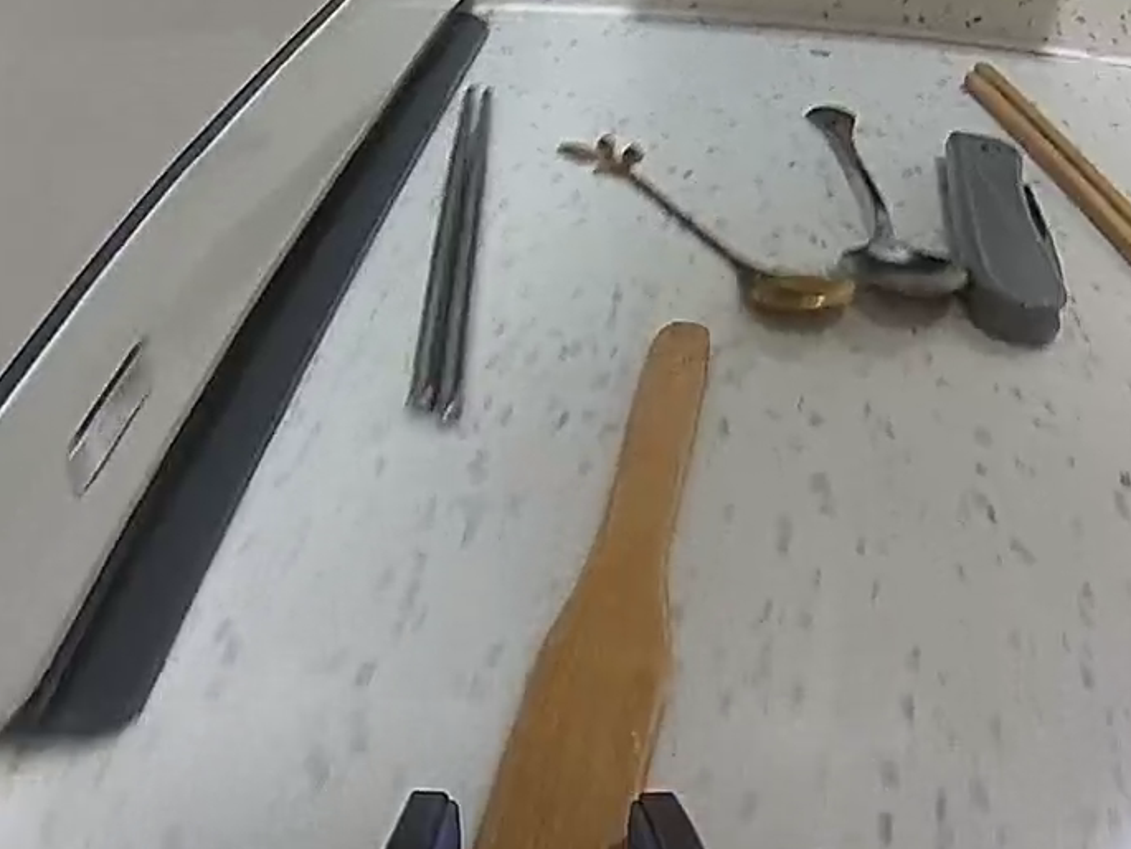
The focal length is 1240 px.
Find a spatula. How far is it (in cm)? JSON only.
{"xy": [586, 702], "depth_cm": 18.7}
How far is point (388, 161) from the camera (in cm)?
33.0
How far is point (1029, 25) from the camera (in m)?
0.42
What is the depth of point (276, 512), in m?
0.23
